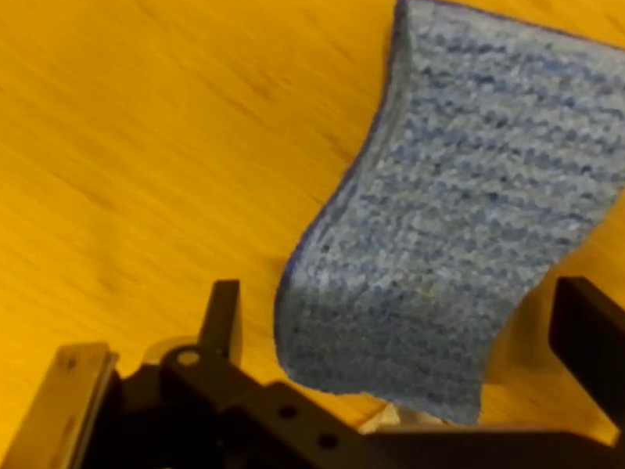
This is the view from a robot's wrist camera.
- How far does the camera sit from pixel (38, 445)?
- 8.8 centimeters.
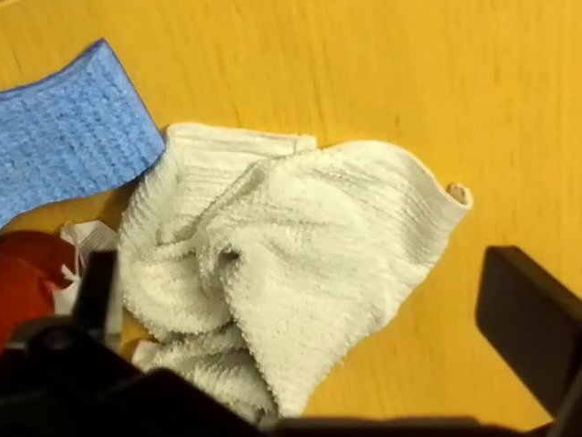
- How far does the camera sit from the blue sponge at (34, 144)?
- 29.6 centimeters.
